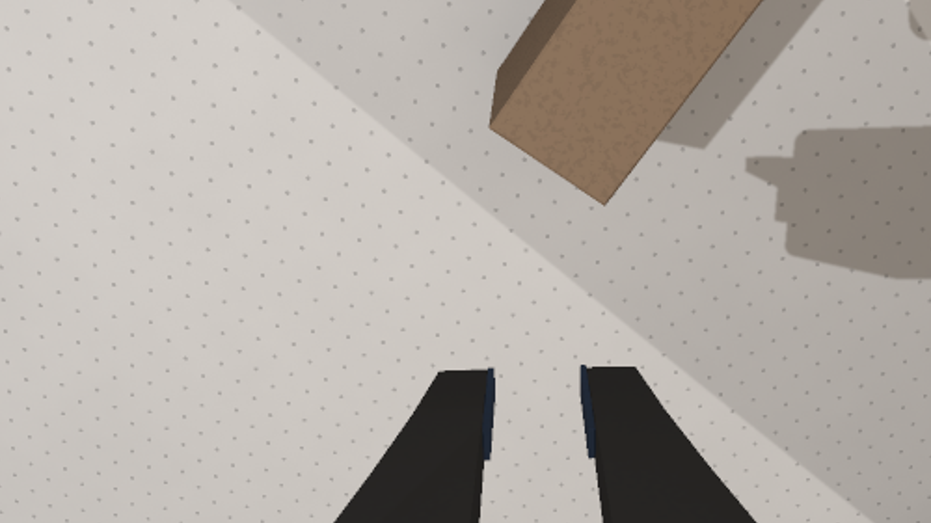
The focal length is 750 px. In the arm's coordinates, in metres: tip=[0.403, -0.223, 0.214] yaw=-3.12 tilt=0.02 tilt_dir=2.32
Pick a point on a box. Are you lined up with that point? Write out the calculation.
Box: at (650, 4)
Where the gripper would land: (522, 113)
Offset right in the image ≈ 0.029 m
Offset up in the image ≈ 0.043 m
Image right, in the arm's axes = (cos(yaw), sin(yaw)) = (cos(-3.12), sin(-3.12)) = (-1.000, -0.022)
Image up, in the arm's axes = (-sin(yaw), cos(yaw)) = (0.022, -1.000)
Move = offset right * image right + offset up * image up = 0.029 * (-1.000, -0.022) + 0.043 * (0.022, -1.000) = (-0.028, -0.044) m
New position = tip + move = (0.403, -0.223) + (-0.028, -0.044) = (0.375, -0.267) m
Distance to move = sqrt((-0.028)^2 + (-0.044)^2) = 0.052 m
Lined up (within 0.02 m)? 0.052 >= 0.02, so no
